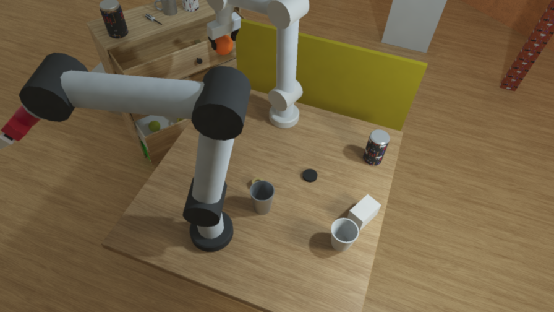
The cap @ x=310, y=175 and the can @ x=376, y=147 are 0.8 feet apart.
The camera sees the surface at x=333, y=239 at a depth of 3.6 feet.
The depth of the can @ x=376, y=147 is 4.2 feet.
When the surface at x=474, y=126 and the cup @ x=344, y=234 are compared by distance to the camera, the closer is the cup @ x=344, y=234.
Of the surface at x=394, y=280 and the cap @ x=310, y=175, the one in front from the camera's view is the cap @ x=310, y=175.
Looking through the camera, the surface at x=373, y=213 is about 3.9 feet away.
